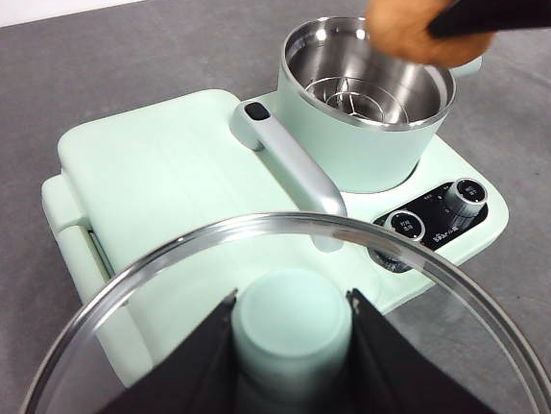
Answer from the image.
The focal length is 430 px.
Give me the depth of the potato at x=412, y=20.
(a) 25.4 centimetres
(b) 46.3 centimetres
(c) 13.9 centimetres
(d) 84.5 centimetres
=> a
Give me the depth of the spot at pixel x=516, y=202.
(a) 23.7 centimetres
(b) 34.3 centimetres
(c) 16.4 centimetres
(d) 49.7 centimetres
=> d
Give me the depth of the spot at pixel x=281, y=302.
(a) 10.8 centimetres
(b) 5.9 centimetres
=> a
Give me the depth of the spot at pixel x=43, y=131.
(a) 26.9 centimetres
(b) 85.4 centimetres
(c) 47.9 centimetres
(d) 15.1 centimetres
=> c
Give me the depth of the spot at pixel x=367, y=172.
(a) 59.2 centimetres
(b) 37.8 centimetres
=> b
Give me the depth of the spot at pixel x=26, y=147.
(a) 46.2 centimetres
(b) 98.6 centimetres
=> a
